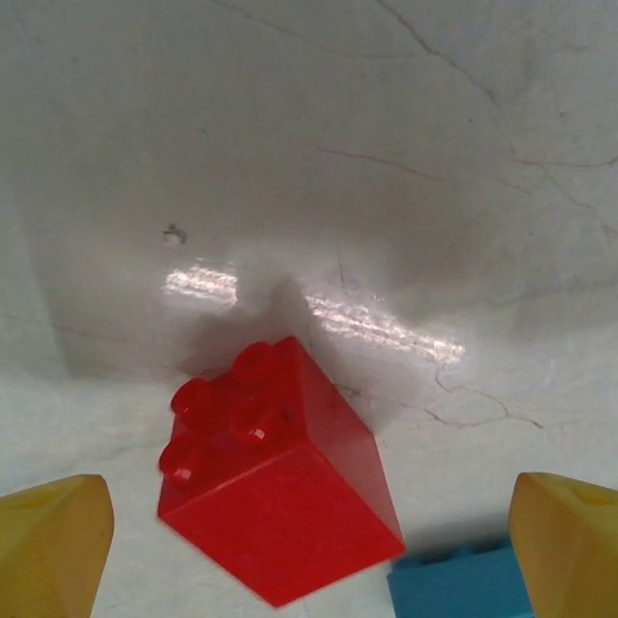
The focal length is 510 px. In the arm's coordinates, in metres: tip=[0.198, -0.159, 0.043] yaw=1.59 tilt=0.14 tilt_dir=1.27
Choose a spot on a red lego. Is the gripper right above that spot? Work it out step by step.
Red lego: pixel (274, 483)
Spot straight below the gripper: (309, 501)
Offset right in the picture: about -0.006 m
Offset up in the picture: about 0.008 m
Picture right, in the arm's axes = (cos(yaw), sin(yaw)) = (cos(1.59), sin(1.59)) = (-0.019, 1.000)
Picture up, in the arm's axes = (-sin(yaw), cos(yaw)) = (-1.000, -0.019)
Move = offset right * picture right + offset up * picture up = -0.006 * (-0.019, 1.000) + 0.008 * (-1.000, -0.019) = (-0.008, -0.006) m
New position = tip + move = (0.198, -0.159) + (-0.008, -0.006) = (0.190, -0.165) m
Length of the move = sqrt((-0.008)^2 + (-0.006)^2) = 0.010 m
Lined up (within 0.02 m)? 0.010 < 0.02, so yes
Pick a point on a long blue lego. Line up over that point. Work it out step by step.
Long blue lego: pixel (462, 586)
Spot straight below the gripper: (309, 501)
Offset right in the picture: about 0.046 m
Offset up in the picture: about -0.060 m
Picture right, in the arm's axes = (cos(yaw), sin(yaw)) = (cos(1.59), sin(1.59)) = (-0.019, 1.000)
Picture up, in the arm's axes = (-sin(yaw), cos(yaw)) = (-1.000, -0.019)
Move = offset right * picture right + offset up * picture up = 0.046 * (-0.019, 1.000) + (-0.060) * (-1.000, -0.019) = (0.059, 0.047) m
New position = tip + move = (0.198, -0.159) + (0.059, 0.047) = (0.257, -0.112) m
Length of the move = sqrt(0.059^2 + 0.047^2) = 0.075 m
Already lined up (within 0.02 m)? 0.075 >= 0.02, so no
